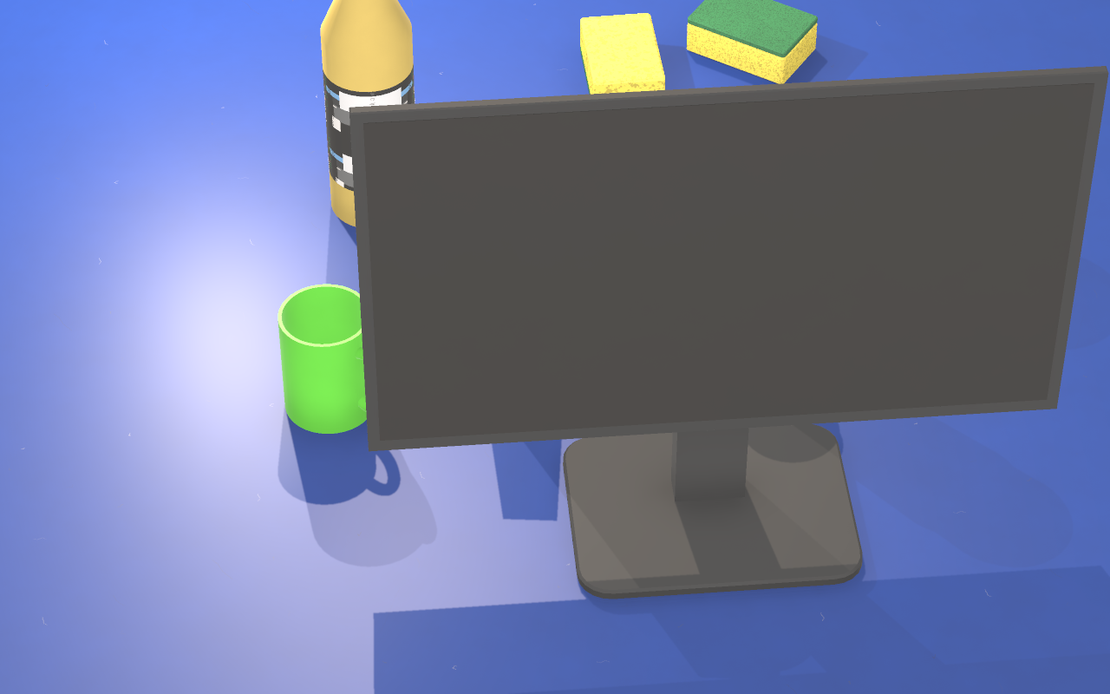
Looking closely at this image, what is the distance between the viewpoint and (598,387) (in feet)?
7.606

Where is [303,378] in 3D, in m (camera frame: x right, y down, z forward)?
(-0.198, 0.025, 2.456)

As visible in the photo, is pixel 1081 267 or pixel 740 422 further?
pixel 1081 267

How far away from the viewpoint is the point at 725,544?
2390 mm

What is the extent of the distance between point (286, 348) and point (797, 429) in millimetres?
411

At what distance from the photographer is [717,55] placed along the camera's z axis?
2841 millimetres

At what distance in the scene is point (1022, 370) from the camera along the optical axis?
2.346 metres

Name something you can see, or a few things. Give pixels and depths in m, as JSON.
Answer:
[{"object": "monitor", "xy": [718, 294], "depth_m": 2.265}, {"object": "mug", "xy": [323, 358], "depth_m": 2.436}]

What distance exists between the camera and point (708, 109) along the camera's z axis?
2.146 metres

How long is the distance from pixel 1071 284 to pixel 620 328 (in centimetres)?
33.4

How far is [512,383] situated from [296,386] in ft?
0.777

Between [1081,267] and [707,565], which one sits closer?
[707,565]

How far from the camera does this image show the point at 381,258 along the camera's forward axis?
7.260 feet

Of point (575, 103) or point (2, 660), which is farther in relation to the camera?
point (2, 660)

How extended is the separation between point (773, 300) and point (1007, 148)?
0.681 feet

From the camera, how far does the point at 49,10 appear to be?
9.524 ft

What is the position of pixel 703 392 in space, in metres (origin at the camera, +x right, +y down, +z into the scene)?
(0.112, 0.034, 2.332)

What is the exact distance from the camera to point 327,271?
8.648ft
